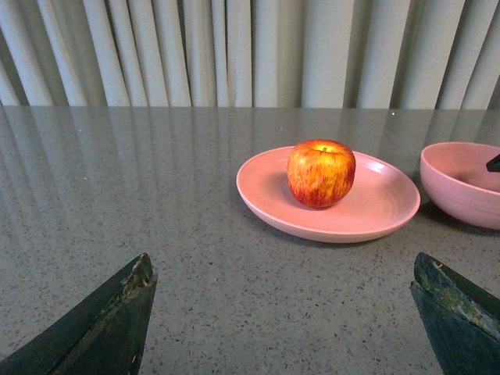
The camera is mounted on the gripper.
Input: Identify the round red-and-yellow streaked apple and give its position relative to the camera as x, y, z in m, using the axes x forward, y left, z up.
Output: (0.293, -0.068, 0.026)
